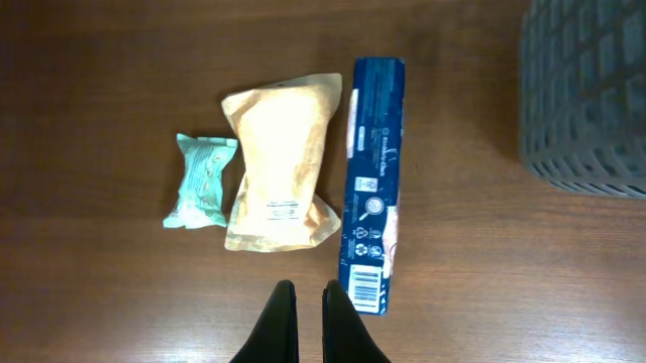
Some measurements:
Question: Using the wrist camera's axes, express the position of the pale teal packet at 207,151 relative to the tan pouch at 279,114 as left/right, up/down and forward/back distances.
Answer: Left by 92 mm, down by 45 mm, forward by 11 mm.

Question: Camera directions only: what left/right, up/down and forward/back move takes the blue box at 375,130 to the tan pouch at 279,114?
Answer: Left by 109 mm, up by 30 mm, forward by 63 mm.

Question: Check this for me: is the blue box at 375,130 wider than 100 mm?
Answer: No.

